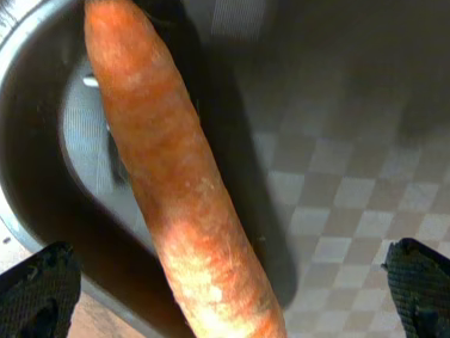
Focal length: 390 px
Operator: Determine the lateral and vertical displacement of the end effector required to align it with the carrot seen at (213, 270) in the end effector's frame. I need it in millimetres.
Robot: Left: 3mm, down: 0mm.
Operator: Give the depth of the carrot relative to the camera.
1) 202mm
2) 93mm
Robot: 2
